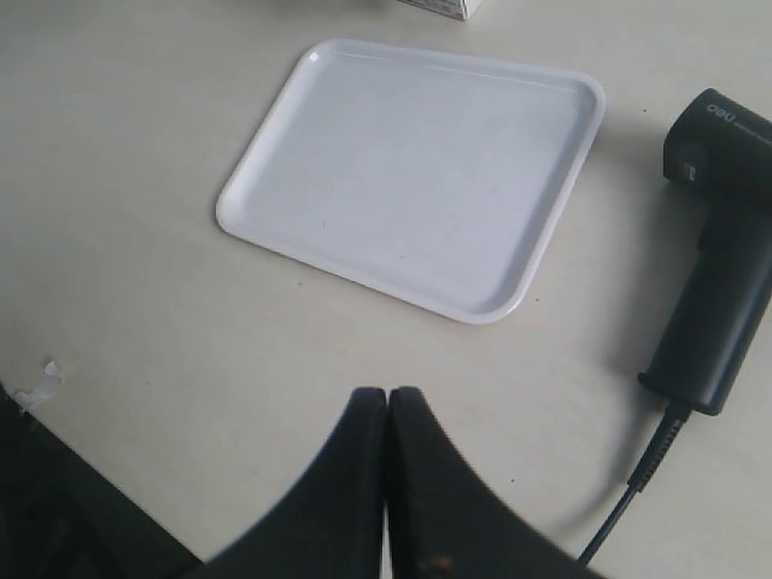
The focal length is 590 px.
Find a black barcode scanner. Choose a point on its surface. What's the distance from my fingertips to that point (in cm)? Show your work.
Where the fingertips would meet: pixel (392, 433), depth ≈ 12.0 cm
Black barcode scanner: pixel (719, 141), depth ≈ 30.2 cm
Forward = object depth - fingertip depth = 30.2 - 12.0 = 18.2 cm
Right of the fingertips ≈ 16.7 cm
Down from the fingertips ≈ -9.7 cm
Total distance = sqrt(forward^2 + right^2 + down^2) = sqrt(18.2^2 + 16.7^2 + (-9.7)^2) = 26.5 cm
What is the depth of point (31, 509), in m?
0.44
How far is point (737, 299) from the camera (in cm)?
29.9
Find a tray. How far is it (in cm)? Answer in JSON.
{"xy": [408, 171], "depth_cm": 44.0}
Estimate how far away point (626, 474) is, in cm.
31.6
